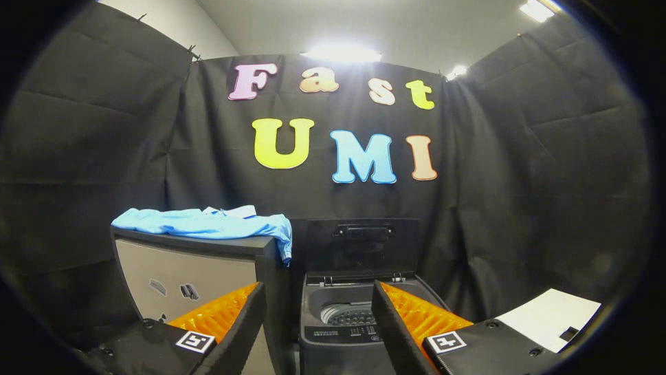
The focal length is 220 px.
(1) What is the distance between the camera and the lid near x=361, y=246? Round it.
Solution: About 65 cm
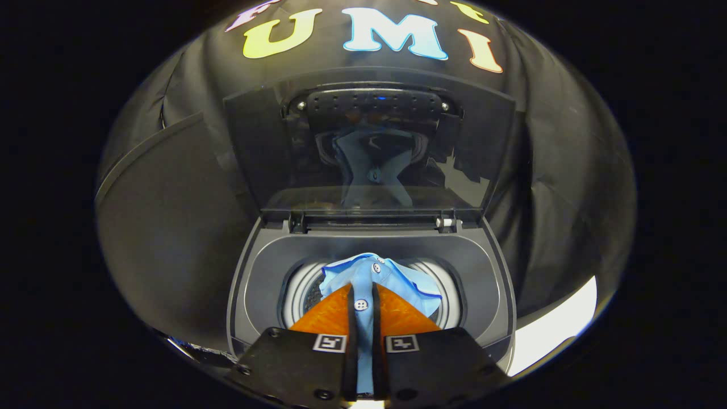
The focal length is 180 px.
(2) What is the distance between the camera and the lid near x=369, y=147? Round it.
Solution: About 20 cm
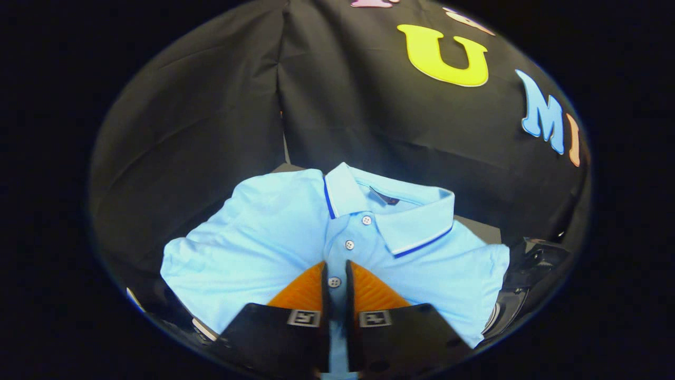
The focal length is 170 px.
(3) What is the distance between the camera and the spot at x=223, y=149? Round it.
Solution: About 45 cm
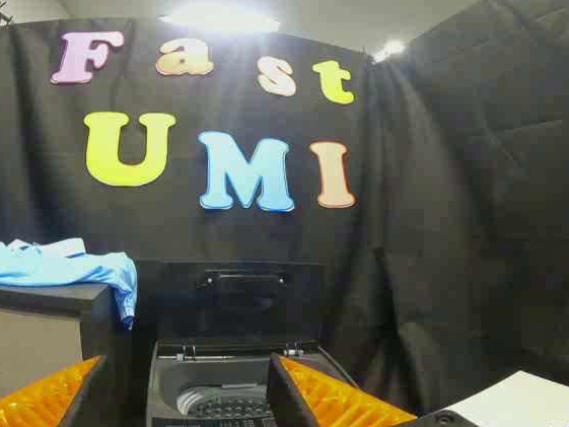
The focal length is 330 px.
(4) What is the distance between the camera and the spot at x=69, y=329? Round it.
Solution: About 28 cm
